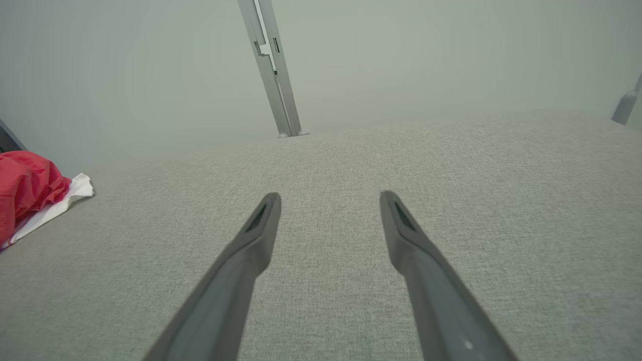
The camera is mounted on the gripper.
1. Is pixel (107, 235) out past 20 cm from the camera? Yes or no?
Yes.
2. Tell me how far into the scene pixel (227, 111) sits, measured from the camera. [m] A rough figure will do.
0.75
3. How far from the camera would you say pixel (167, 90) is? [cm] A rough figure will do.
72
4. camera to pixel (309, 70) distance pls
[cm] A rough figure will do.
67
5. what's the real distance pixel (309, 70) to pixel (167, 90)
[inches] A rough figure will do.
17
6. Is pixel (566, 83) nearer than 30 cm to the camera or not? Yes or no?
No.
